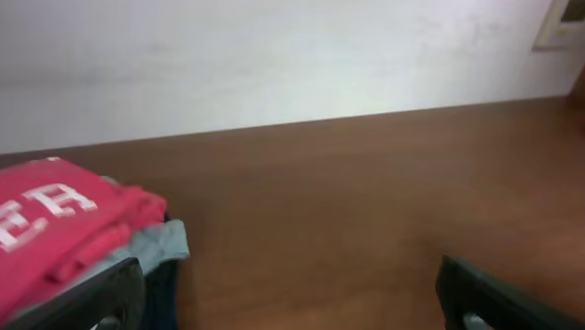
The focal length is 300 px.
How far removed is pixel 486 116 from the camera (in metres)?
0.714

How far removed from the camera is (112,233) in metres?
0.249

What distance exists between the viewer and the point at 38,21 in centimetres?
45.8

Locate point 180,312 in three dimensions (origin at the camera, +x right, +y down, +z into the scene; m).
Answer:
(-0.108, 0.143, 0.292)

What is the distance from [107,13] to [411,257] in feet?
1.861

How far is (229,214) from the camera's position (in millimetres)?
414

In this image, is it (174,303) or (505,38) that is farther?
(505,38)

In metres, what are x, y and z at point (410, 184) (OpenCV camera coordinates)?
(0.187, 0.031, 0.477)

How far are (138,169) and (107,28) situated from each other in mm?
232

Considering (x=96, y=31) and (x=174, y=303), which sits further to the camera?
(x=96, y=31)

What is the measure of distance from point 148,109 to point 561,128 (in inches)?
34.52

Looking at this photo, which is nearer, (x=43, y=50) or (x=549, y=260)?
(x=549, y=260)

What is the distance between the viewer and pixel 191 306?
0.981 ft

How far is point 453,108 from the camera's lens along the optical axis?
2.459 feet

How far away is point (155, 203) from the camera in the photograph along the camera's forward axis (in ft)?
1.022

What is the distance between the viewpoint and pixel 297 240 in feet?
1.231

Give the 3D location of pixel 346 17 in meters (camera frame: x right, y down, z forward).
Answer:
(0.103, -0.281, 0.575)

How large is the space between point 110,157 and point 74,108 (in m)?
0.109

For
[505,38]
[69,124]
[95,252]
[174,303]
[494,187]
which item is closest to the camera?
[95,252]

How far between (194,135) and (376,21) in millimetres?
426

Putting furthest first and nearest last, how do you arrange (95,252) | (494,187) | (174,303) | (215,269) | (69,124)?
(69,124) → (494,187) → (215,269) → (174,303) → (95,252)

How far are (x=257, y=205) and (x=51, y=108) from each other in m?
0.413

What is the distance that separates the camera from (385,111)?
2.356 ft
